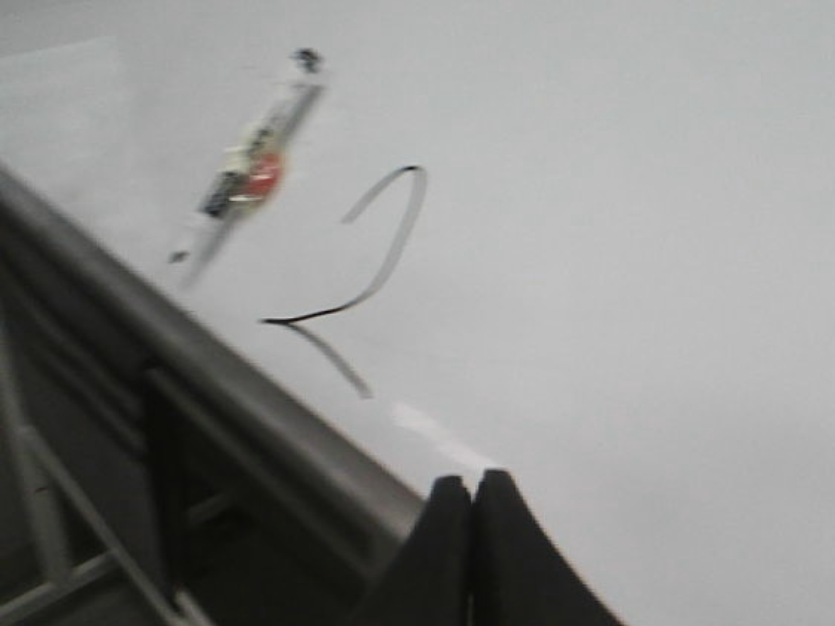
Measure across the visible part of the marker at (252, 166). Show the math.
Real size ~ 13.9 cm
Opposite edges: (201, 259), (316, 54)
Size in the image = sqrt((316 - 201)**2 + (259 - 54)**2) = 235 px
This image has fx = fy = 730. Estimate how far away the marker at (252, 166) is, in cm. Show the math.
Distance from the camera = focal length * real size / size in the image = 730 * 13.9 / 235 = 43.2 cm
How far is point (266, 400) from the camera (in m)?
0.362
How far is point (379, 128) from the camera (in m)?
0.394
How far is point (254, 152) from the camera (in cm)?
41.6
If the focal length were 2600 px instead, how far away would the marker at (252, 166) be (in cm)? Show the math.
Distance from the camera = focal length * real size / size in the image = 2600 * 13.9 / 235 = 153.8 cm
